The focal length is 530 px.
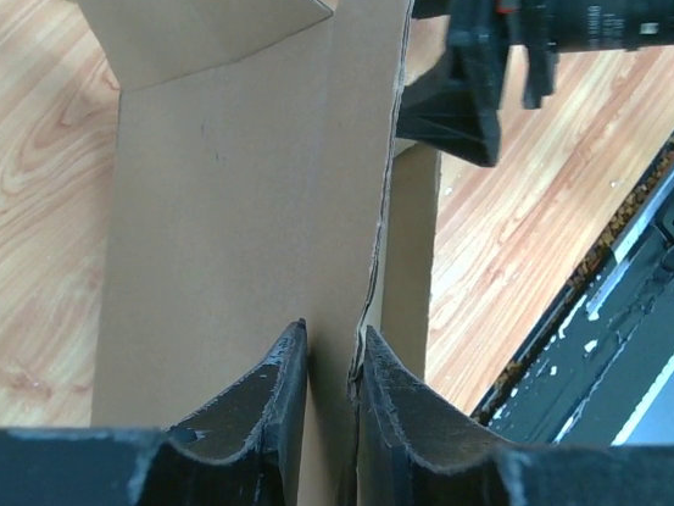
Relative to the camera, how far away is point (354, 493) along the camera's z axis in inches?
4.49

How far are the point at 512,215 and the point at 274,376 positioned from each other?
1.245ft

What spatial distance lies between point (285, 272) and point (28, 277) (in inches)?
9.89

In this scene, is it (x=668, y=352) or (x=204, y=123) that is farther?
(x=668, y=352)

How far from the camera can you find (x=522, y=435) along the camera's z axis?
1.481ft

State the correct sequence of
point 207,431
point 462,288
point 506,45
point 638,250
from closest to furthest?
1. point 207,431
2. point 506,45
3. point 462,288
4. point 638,250

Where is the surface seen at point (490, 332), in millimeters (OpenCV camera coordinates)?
(128, 67, 439)

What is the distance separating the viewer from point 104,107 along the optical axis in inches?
13.77

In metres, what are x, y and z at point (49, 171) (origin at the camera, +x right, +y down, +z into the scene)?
(-0.186, -0.053, 0.341)

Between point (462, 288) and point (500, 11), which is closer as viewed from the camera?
point (500, 11)

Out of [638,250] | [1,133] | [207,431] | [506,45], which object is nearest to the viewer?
[207,431]

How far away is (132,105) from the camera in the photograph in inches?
12.29

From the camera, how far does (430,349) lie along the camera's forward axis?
423 mm

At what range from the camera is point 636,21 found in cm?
23.1

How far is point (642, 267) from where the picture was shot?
484 millimetres

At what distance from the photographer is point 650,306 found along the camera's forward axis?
0.482m

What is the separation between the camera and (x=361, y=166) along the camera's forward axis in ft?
0.449

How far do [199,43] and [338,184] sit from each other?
0.396 feet

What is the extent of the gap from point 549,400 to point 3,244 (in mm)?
440

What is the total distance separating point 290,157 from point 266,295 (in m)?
0.046

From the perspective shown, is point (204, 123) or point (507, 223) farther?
point (507, 223)

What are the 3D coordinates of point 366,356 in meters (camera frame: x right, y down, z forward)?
(0.006, 0.023, 0.115)
